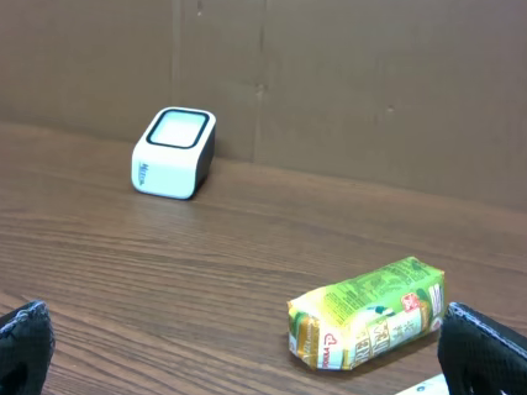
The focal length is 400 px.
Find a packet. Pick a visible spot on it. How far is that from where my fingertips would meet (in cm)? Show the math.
Where the fingertips would meet: at (242, 324), depth ≈ 9.5 cm
Packet: at (365, 314), depth ≈ 29.6 cm
Forward = object depth - fingertip depth = 29.6 - 9.5 = 20.1 cm
Right of the fingertips ≈ 9.1 cm
Down from the fingertips ≈ 6.7 cm
Straight-line distance = √(forward² + right² + down²) = √(20.1² + 9.1² + 6.7²) = 23.1 cm
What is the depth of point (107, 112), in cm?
71.5
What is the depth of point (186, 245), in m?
0.440
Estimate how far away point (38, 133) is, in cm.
72.5
